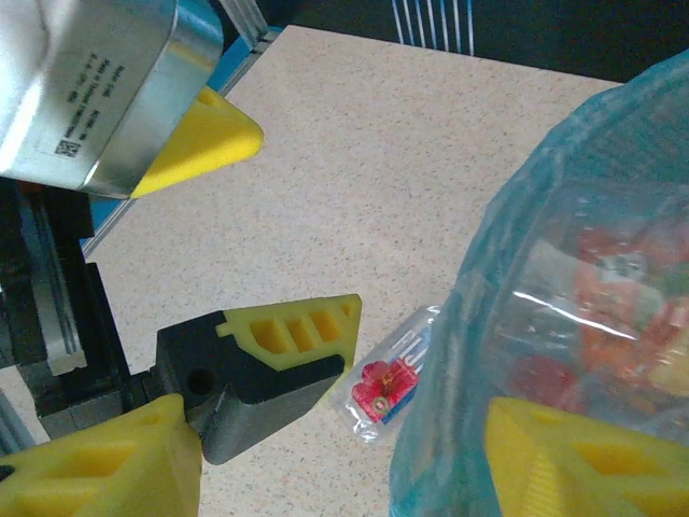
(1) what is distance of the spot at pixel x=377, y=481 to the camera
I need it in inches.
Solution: 14.2 inches.
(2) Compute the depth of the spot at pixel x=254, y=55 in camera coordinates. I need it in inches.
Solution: 29.7 inches.
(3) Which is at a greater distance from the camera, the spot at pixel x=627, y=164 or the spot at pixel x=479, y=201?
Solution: The spot at pixel x=479, y=201.
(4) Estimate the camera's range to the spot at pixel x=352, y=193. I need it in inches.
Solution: 20.1 inches.
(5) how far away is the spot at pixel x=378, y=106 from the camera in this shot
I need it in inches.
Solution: 22.2 inches.
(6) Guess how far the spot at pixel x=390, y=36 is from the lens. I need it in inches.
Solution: 23.9 inches.
